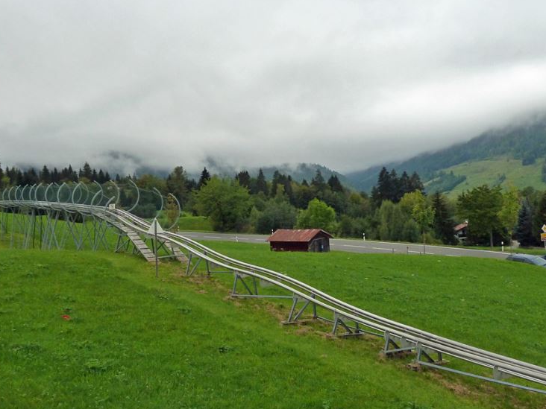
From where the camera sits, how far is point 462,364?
11847 mm

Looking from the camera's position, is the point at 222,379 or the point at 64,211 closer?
the point at 222,379

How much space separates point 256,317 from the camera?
13.7 metres

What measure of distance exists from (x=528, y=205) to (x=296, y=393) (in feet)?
276

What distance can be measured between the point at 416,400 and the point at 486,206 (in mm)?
63554

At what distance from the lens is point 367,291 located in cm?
1832

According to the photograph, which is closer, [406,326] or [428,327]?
[406,326]

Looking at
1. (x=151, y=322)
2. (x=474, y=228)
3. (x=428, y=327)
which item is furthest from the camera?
(x=474, y=228)

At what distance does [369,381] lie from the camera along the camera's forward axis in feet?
30.6

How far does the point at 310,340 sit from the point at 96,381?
19.1 feet

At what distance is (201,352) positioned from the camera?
9961 millimetres

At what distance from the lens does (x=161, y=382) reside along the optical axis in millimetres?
8348

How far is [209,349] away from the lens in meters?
10.2

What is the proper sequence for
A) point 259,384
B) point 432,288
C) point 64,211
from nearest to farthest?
1. point 259,384
2. point 432,288
3. point 64,211

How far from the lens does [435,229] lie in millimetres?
78073

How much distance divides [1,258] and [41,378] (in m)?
10.9

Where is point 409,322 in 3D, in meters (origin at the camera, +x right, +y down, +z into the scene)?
(4.44, 3.88, 14.80)

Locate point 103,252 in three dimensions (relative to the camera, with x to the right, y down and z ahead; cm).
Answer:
(-883, 249, 2319)

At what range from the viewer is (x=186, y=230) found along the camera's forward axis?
7881 centimetres

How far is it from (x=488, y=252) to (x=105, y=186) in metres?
38.5

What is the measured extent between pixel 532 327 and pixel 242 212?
214ft

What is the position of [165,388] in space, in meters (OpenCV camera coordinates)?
(-1.97, 3.37, 8.16)

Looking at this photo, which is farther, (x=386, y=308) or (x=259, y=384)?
(x=386, y=308)
